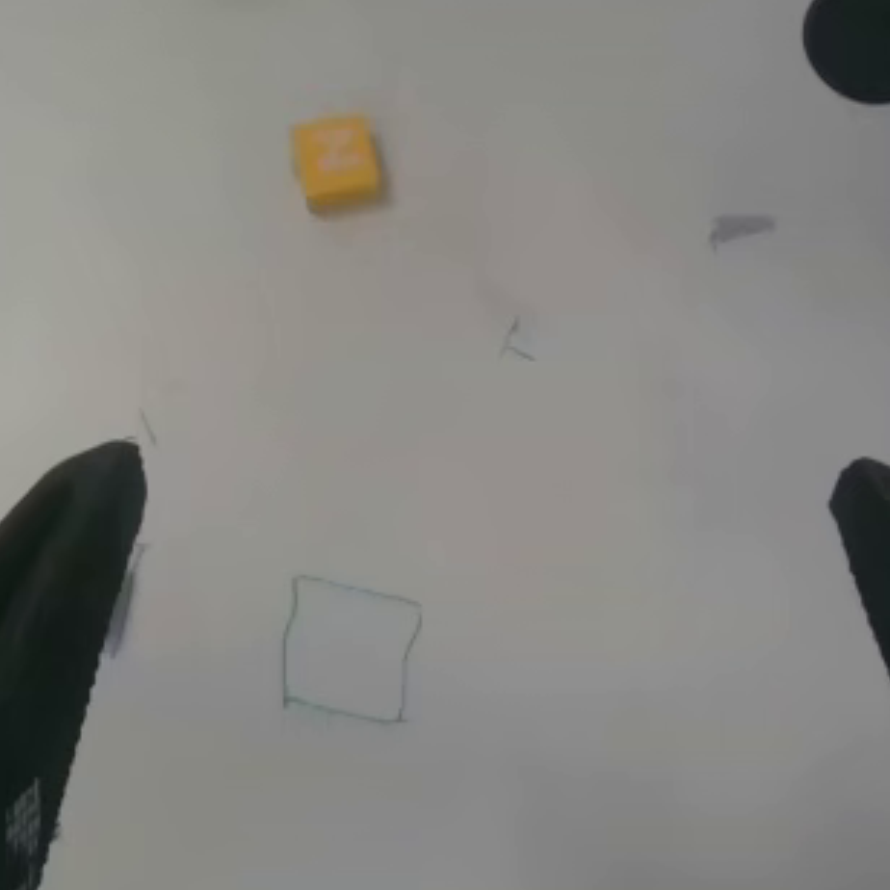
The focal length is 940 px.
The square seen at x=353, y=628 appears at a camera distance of 14 inches.
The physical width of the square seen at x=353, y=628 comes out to 2 inches.
